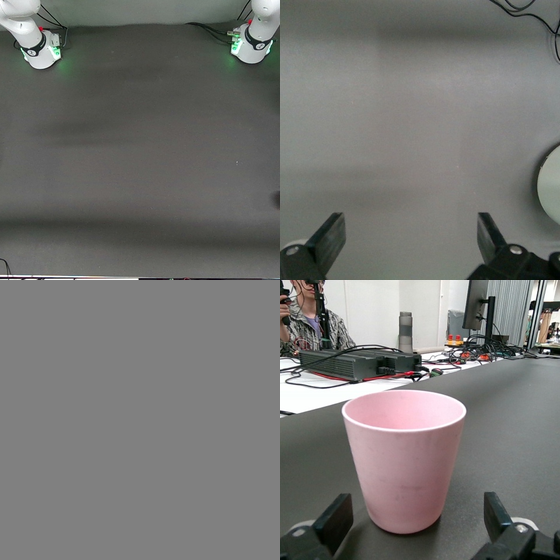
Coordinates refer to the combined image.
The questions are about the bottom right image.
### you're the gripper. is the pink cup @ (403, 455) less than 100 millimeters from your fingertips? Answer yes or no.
Yes.

